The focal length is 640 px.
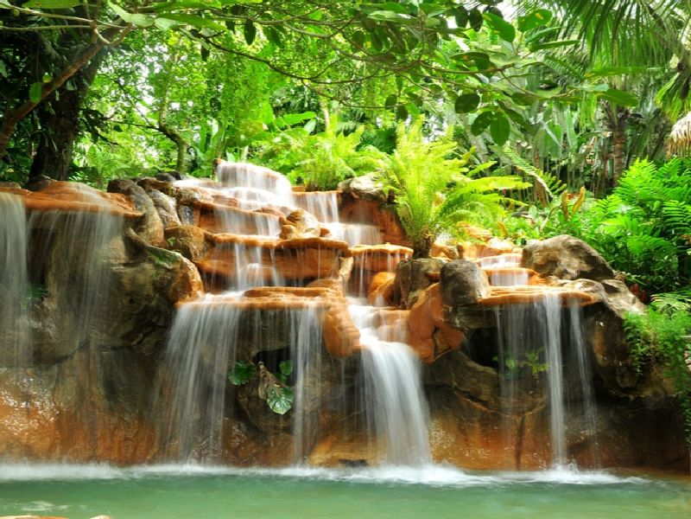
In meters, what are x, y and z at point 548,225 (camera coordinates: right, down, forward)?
(3.96, -0.66, 12.46)

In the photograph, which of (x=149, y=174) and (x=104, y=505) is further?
(x=149, y=174)

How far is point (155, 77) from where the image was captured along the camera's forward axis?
9.45m

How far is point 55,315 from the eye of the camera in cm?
704

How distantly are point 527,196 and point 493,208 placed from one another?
7.87 meters

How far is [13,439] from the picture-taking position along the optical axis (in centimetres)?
647

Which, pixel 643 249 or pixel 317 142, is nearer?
pixel 643 249

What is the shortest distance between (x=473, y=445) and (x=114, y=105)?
873 cm

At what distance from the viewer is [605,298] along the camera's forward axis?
7164mm

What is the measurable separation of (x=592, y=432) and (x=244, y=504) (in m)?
4.26

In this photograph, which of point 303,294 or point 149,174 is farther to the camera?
point 149,174

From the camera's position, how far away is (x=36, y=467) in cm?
644

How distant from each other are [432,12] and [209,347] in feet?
18.7

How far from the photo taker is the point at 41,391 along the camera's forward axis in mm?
6840

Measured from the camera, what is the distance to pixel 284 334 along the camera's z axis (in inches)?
277

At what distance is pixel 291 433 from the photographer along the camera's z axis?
7023mm

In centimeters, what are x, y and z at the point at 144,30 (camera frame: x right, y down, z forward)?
(-272, -309, 866)

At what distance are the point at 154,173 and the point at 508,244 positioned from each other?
9.21 metres

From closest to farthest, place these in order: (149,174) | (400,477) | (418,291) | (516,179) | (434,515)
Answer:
(434,515), (400,477), (418,291), (516,179), (149,174)

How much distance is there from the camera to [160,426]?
711 cm

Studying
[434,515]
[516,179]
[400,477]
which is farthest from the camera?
[516,179]

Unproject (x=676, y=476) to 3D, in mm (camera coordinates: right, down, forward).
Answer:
(3532, 2307, 6816)

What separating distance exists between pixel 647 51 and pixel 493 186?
128 inches
